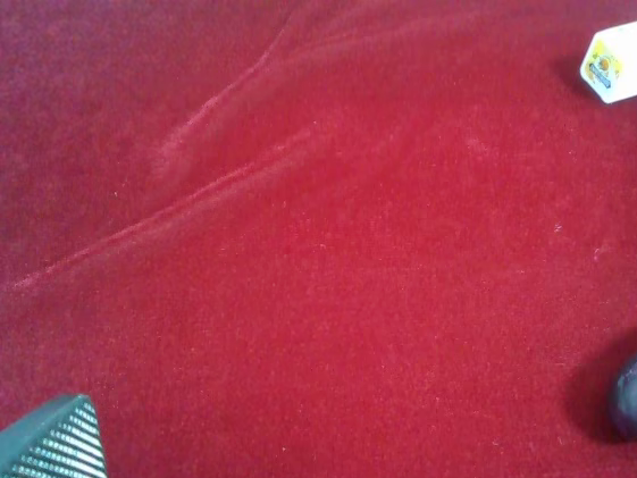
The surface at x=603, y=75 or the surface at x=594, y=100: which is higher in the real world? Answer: The surface at x=603, y=75.
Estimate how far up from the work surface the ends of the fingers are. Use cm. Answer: 24.6 cm.
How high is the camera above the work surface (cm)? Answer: 36.0 cm.
